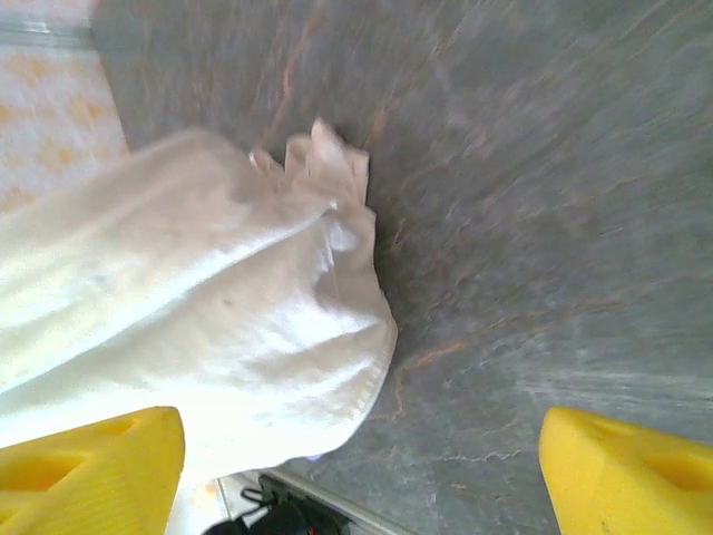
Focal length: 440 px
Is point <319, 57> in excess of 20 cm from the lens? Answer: yep
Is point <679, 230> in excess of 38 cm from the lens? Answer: nope
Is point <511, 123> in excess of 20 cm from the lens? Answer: yep
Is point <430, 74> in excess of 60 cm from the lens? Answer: nope
